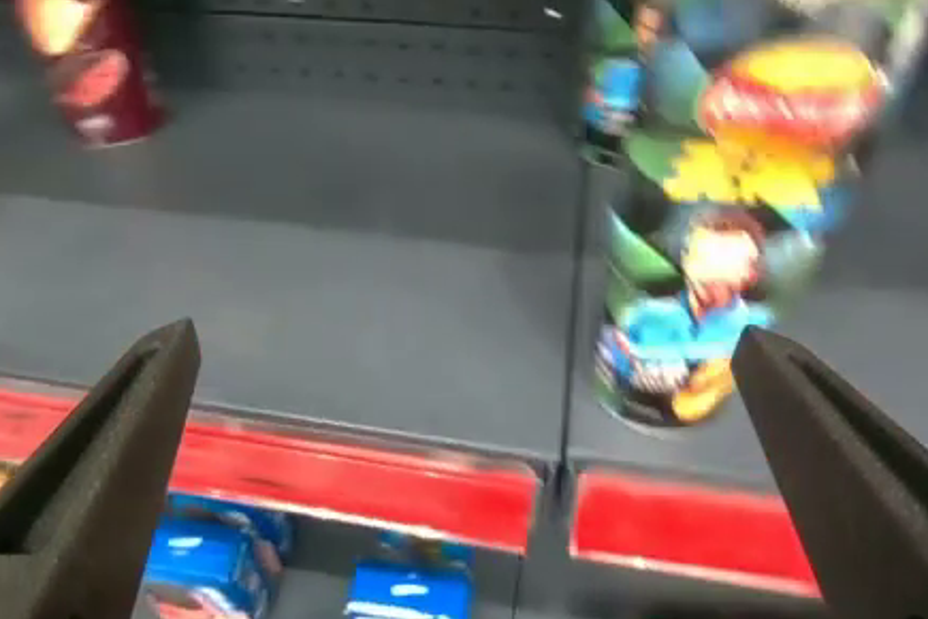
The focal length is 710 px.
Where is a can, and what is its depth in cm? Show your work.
Pixel: (86, 82)
Edges: (47, 71), (138, 39)
Size in pixels = √((138 - 47)² + (71 - 39)²) = 96 px
Physical size ≈ 5.8 cm
Depth = focal length · physical size / size in pixels = 710 · 5.8 / 96 = 42.9 cm
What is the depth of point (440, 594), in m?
0.518
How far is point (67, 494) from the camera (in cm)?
8.6
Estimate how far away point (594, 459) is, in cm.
29.7
